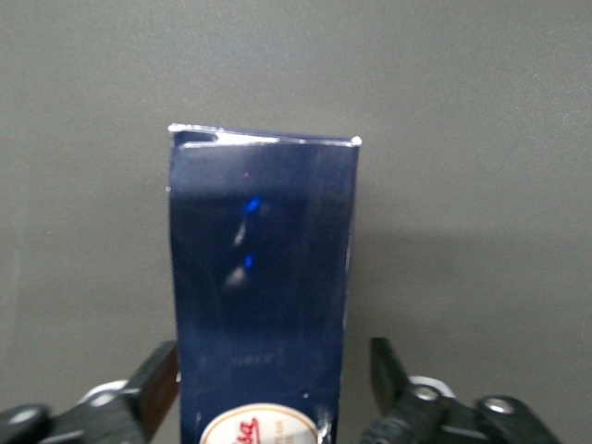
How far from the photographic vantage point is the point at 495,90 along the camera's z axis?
0.629 feet

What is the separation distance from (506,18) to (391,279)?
0.496 ft

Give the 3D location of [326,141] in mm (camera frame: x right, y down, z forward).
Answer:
(7, -20, 86)

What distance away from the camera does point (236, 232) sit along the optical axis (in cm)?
8.8

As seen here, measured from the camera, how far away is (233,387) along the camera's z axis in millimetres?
94

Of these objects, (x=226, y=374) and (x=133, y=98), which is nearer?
(x=226, y=374)

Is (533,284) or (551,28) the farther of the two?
(533,284)

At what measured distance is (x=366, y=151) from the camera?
0.643 ft

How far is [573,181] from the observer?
0.201 m

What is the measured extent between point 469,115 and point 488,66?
27mm

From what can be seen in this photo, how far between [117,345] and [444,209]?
207 mm

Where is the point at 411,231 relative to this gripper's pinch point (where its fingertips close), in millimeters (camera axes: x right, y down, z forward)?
(76, -50, 40)

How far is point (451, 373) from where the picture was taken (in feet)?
0.718

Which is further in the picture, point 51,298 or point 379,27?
point 51,298

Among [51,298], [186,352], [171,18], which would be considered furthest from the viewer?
[51,298]

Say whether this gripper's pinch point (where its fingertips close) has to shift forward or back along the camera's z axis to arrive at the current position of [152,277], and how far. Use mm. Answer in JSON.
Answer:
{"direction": "forward", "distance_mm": 42}

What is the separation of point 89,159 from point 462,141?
20.4 centimetres

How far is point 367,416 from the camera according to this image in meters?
0.223

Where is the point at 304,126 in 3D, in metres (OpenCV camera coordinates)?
(0.003, -0.054, 0.193)

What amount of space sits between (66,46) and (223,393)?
7.57 inches

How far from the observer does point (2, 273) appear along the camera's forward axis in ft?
0.667

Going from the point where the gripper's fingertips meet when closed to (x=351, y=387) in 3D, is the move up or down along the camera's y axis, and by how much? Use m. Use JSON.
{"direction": "down", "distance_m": 0.046}

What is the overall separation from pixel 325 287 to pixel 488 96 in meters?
0.164

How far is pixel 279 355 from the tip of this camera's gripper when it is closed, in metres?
0.074

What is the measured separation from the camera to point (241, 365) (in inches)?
3.65

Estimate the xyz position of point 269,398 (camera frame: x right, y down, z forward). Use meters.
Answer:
(-0.008, 0.045, 0.094)

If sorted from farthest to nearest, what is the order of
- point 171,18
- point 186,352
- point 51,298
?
point 51,298 > point 171,18 > point 186,352
